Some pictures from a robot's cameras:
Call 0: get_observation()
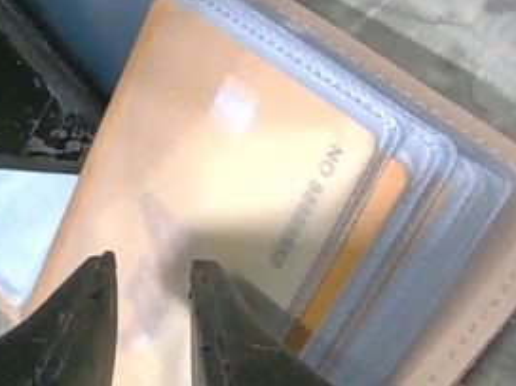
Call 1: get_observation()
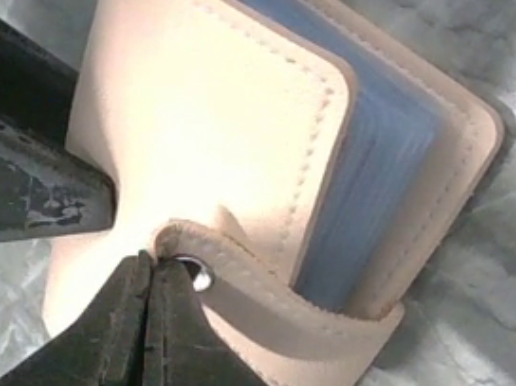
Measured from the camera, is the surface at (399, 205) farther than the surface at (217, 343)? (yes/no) yes
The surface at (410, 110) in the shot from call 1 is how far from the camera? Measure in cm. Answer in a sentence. Measured from the camera, the surface at (410, 110) in the shot from call 1 is 13.5 centimeters away.
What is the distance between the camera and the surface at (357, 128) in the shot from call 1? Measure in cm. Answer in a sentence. The distance from the camera to the surface at (357, 128) in the shot from call 1 comes out to 13.5 centimeters.
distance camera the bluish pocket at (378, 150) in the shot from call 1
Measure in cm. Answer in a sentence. From where the picture was taken, the bluish pocket at (378, 150) in the shot from call 1 is about 13.7 centimeters away.
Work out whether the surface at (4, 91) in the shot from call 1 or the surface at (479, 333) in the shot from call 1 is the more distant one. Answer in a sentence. In terms of distance to the camera, between the surface at (4, 91) in the shot from call 1 and the surface at (479, 333) in the shot from call 1 the larger belongs to the surface at (4, 91) in the shot from call 1.
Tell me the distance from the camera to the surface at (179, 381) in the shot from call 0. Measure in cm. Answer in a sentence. Relative to the camera, the surface at (179, 381) in the shot from call 0 sits at a depth of 16.0 centimeters.
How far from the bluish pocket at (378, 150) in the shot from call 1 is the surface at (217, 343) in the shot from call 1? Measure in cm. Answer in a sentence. distance from the surface at (217, 343) in the shot from call 1 to the bluish pocket at (378, 150) in the shot from call 1 is roughly 5.0 centimeters
